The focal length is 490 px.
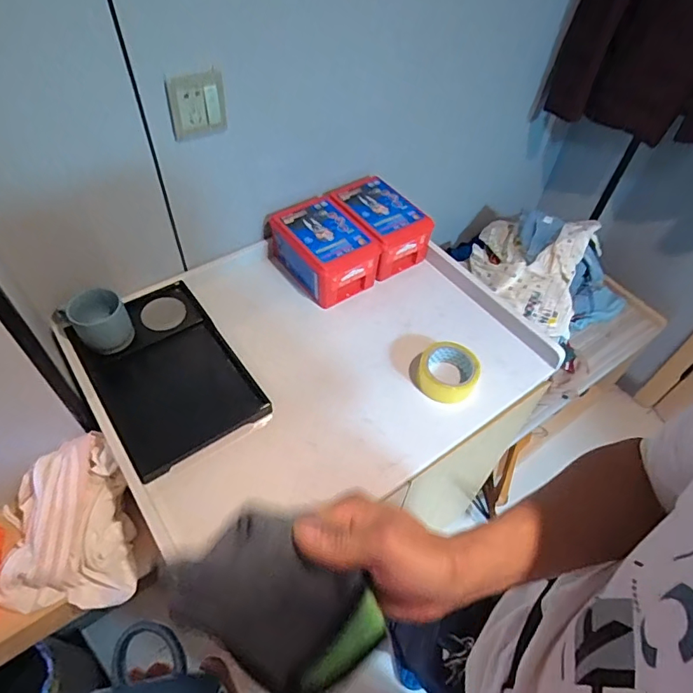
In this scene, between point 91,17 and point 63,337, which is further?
point 63,337

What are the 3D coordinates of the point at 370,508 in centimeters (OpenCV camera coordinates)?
(1.6, 10.9, 32.6)

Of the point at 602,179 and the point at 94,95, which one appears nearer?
the point at 94,95

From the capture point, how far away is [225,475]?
0.758 metres

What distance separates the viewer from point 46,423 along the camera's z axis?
29.65 inches

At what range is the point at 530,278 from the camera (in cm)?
125.6

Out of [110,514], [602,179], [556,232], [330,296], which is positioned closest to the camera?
[110,514]

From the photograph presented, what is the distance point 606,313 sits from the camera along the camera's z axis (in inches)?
60.01

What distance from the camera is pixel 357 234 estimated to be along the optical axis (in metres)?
0.956

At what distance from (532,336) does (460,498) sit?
29.16 inches

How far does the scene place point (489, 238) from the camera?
1428 millimetres

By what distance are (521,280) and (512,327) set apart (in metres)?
0.349

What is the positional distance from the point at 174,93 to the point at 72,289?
362 mm

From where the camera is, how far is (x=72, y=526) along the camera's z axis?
0.735 metres

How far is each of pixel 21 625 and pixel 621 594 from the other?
822mm

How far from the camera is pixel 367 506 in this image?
328 mm

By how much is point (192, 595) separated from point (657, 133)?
145.0 centimetres

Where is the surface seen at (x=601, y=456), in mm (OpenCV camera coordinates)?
(228, 98, 437)

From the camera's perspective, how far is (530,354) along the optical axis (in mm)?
937

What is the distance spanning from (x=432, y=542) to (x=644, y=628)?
123 mm

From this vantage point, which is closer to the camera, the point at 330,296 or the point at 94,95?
the point at 94,95

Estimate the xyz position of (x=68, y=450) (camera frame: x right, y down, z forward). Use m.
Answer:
(-0.432, 0.162, 0.759)

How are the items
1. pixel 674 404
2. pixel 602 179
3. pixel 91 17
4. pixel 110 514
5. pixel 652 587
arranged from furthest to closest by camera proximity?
pixel 674 404 → pixel 602 179 → pixel 110 514 → pixel 91 17 → pixel 652 587
